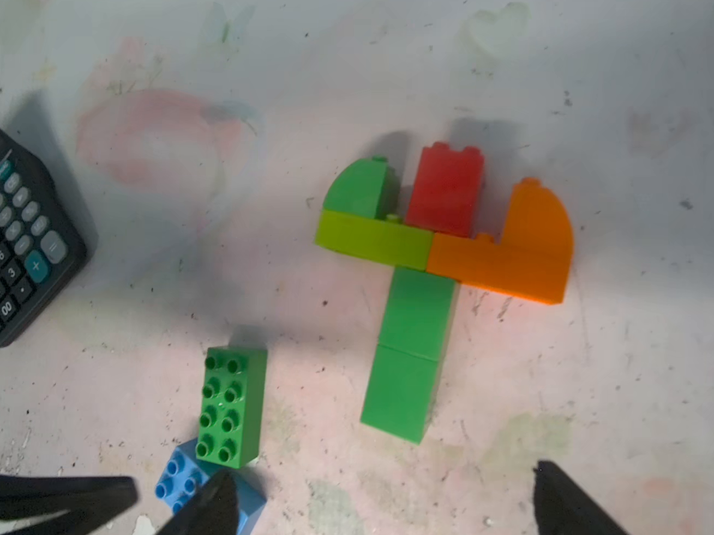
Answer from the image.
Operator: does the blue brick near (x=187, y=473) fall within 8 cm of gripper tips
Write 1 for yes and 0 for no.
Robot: 0
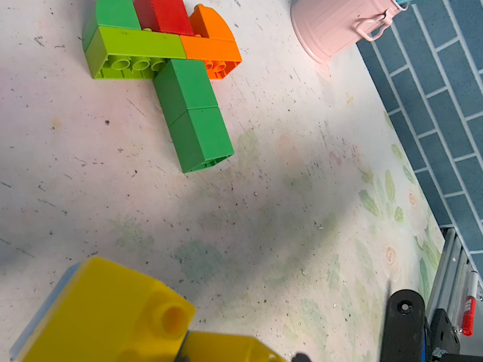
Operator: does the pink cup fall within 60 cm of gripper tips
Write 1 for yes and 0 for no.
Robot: 1
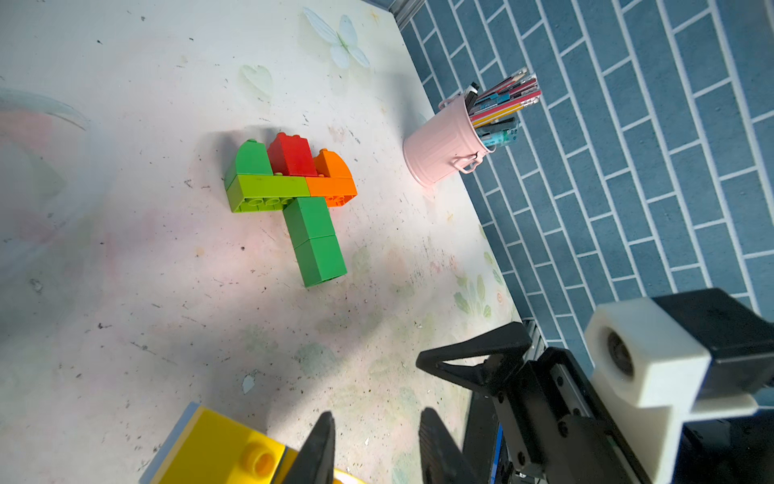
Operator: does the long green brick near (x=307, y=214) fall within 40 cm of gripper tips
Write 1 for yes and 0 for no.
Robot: 1
